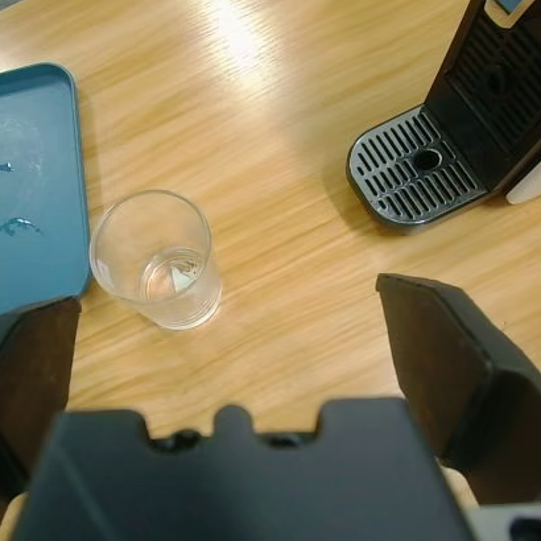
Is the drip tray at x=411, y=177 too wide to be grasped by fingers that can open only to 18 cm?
no
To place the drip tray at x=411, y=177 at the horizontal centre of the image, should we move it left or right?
left
